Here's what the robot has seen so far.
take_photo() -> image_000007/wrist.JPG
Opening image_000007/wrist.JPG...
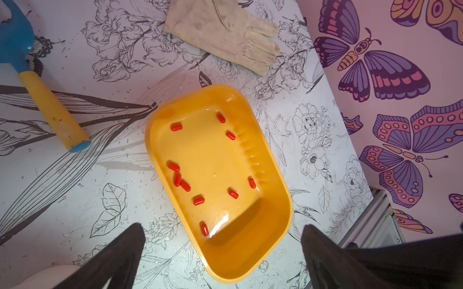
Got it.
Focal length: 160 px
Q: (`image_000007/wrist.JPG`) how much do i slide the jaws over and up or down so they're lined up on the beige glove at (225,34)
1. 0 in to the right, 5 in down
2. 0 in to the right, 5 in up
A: 2
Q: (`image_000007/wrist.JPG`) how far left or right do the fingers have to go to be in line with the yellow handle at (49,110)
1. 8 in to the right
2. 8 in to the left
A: 2
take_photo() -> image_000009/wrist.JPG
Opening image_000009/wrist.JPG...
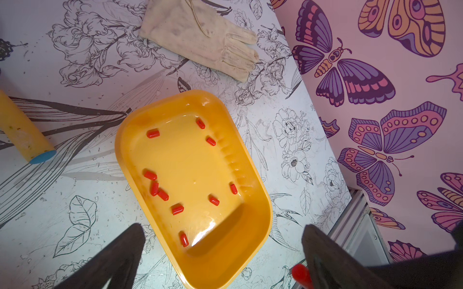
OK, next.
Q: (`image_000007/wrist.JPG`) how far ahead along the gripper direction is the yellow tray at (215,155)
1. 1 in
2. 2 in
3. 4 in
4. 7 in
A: 4
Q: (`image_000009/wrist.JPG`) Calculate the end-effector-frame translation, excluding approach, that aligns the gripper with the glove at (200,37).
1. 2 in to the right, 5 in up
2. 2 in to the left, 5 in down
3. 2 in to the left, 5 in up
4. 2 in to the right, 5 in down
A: 3
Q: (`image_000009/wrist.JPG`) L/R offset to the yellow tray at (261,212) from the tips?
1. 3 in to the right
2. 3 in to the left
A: 1
